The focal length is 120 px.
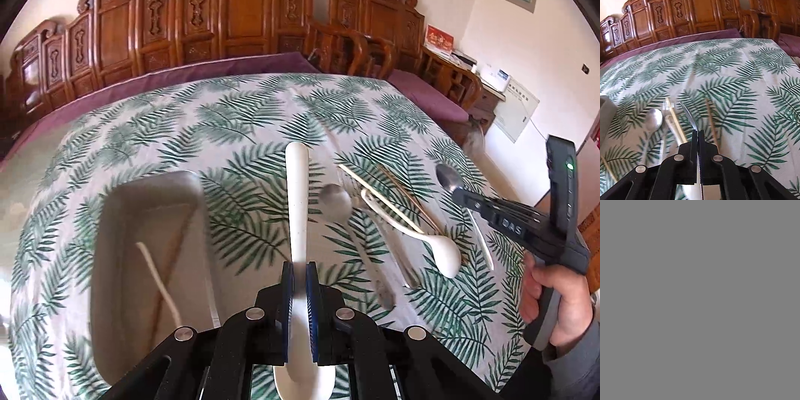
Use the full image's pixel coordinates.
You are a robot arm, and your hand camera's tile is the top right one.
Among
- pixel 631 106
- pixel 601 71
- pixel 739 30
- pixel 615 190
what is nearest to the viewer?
pixel 615 190

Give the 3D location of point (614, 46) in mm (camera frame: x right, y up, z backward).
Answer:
(-1169, 749, -1259)

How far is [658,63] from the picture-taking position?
452 mm

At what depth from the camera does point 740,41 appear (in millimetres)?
475

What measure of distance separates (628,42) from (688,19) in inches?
31.87

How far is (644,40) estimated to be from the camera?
1178mm

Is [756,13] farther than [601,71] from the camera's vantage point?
No

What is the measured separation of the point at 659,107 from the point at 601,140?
0.18m

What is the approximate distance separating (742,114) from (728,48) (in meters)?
0.31

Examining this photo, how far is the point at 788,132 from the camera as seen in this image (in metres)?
0.17

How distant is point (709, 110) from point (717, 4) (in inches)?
44.02

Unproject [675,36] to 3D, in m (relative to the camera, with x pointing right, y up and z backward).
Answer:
(-0.246, 0.654, -1.118)

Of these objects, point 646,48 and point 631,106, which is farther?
point 646,48

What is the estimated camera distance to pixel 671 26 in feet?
3.47

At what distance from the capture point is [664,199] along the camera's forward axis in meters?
0.04

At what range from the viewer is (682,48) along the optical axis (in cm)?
50.8

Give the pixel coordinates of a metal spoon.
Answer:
(687, 112)

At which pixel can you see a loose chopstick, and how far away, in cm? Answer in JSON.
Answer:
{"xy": [608, 168], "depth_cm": 17.2}

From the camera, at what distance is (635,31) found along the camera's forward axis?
1.12 m

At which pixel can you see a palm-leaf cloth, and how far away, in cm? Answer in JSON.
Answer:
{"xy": [757, 89], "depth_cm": 25.5}
